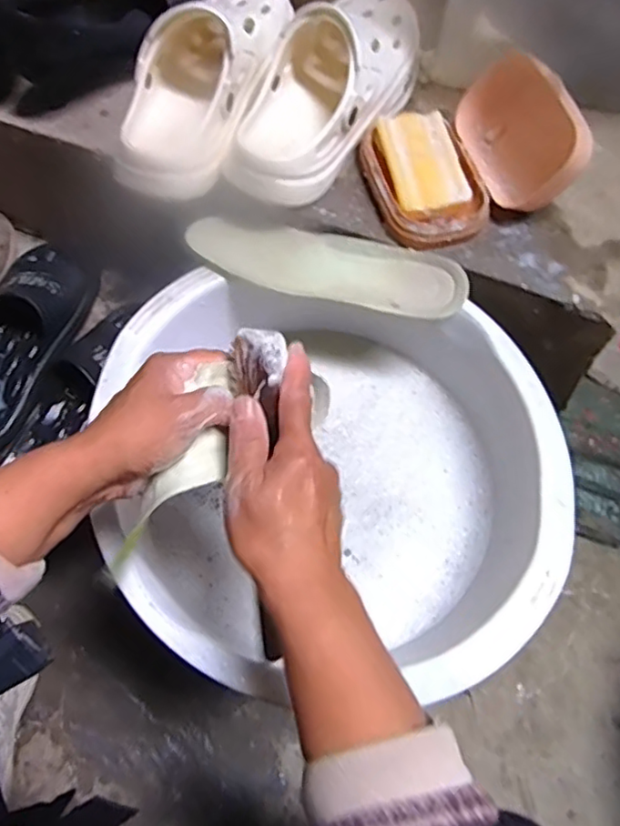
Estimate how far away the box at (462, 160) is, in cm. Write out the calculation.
Edge pixels: (375, 206), (576, 104)
True size ≈ 20.5 cm
Size in pixels = √((576 − 375)² + (206 − 104)²) = 225 px
Focal length ≈ 620 px
Distance from the camera = focal length × true size / size in pixels = 620 × 20.5 / 225 = 56.5 cm
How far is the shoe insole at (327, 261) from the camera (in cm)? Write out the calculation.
Edge pixels: (185, 240), (468, 293)
True size ≈ 26.2 cm
Size in pixels = √((468 − 185)² + (293 − 240)²) = 288 px
Distance from the camera = focal length × true size / size in pixels = 620 × 26.2 / 288 = 56.4 cm
